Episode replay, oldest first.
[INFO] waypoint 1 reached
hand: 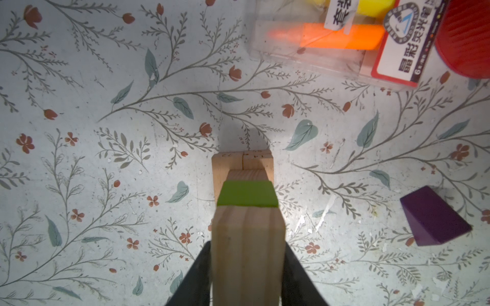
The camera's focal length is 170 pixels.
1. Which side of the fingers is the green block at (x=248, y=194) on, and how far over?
0.2 centimetres right
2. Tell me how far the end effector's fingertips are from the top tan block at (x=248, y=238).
approximately 3.4 centimetres
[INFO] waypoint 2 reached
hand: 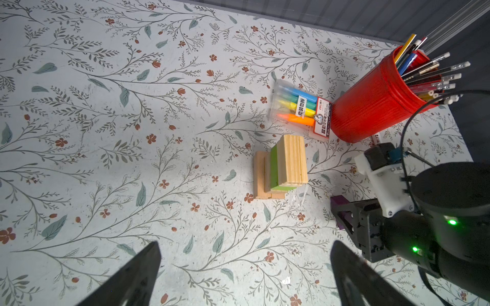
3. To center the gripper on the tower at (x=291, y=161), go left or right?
right
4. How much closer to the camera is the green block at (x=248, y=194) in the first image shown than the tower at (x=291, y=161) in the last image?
13.2 centimetres
